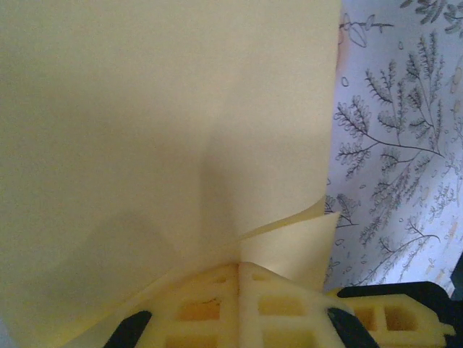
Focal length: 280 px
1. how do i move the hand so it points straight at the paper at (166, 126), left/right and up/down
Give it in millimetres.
17 left and 54 up
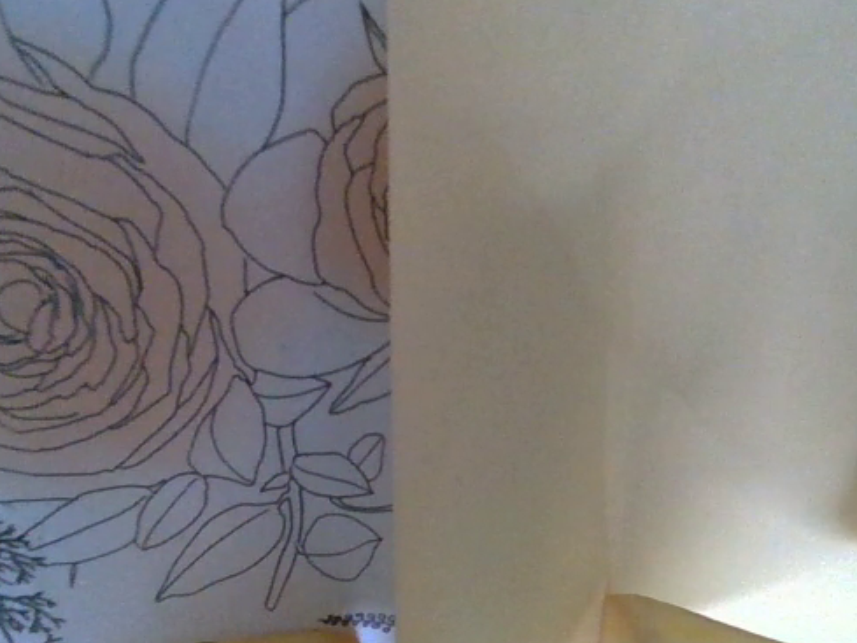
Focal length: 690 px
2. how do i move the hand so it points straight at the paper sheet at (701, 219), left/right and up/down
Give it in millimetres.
25 right and 55 up
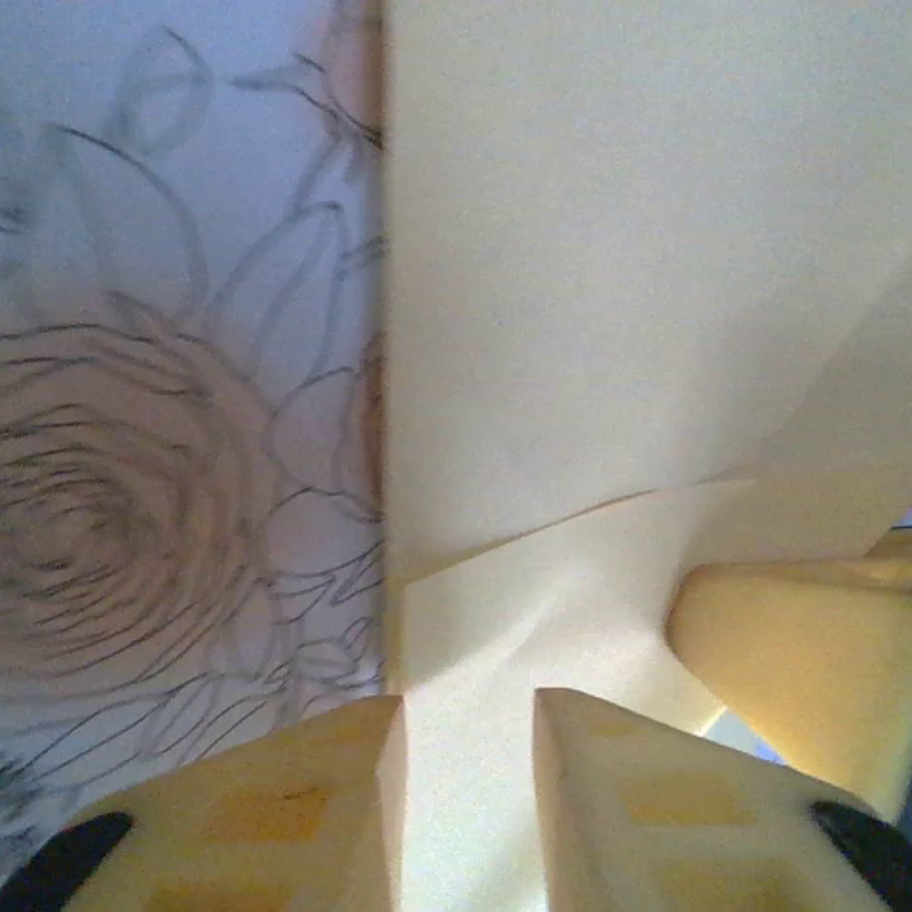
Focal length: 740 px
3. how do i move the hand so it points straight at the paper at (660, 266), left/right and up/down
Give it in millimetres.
27 right and 51 up
